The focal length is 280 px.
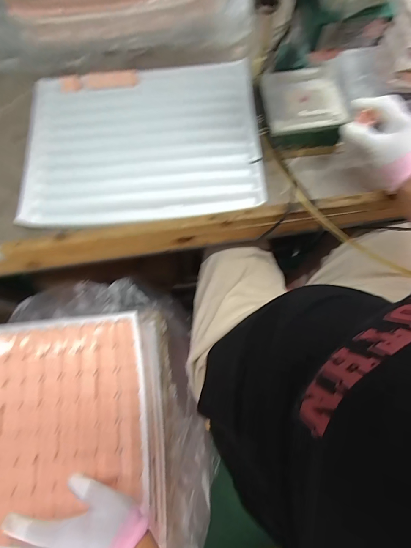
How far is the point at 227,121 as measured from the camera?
49.7cm

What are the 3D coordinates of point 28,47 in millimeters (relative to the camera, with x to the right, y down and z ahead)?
(-342, -437, 538)

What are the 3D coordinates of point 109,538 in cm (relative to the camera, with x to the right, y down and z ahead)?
(-10.5, 28.7, 30.2)

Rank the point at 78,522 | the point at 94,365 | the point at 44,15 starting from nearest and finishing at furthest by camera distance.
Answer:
the point at 78,522
the point at 94,365
the point at 44,15

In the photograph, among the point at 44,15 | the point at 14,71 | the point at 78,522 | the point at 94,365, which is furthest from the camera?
the point at 14,71

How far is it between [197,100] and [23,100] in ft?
1.07

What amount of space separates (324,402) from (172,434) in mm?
437

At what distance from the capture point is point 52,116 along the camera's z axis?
51.4 cm

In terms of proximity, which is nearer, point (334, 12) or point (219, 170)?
point (334, 12)

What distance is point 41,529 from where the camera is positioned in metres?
0.29

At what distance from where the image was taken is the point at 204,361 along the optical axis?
418mm

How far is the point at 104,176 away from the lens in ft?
1.57

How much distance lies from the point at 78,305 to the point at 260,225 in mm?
408

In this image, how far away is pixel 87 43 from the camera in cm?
54.3

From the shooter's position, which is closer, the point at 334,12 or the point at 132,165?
the point at 334,12

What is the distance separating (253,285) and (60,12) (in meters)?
0.60

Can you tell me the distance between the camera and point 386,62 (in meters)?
0.51

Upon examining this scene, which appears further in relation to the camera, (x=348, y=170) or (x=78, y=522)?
(x=348, y=170)

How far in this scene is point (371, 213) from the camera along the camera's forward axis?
466 mm

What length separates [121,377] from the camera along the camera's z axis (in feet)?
1.44

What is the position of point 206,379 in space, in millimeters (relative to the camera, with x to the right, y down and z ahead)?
(2, 148, 389)

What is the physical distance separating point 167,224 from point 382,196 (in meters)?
0.34
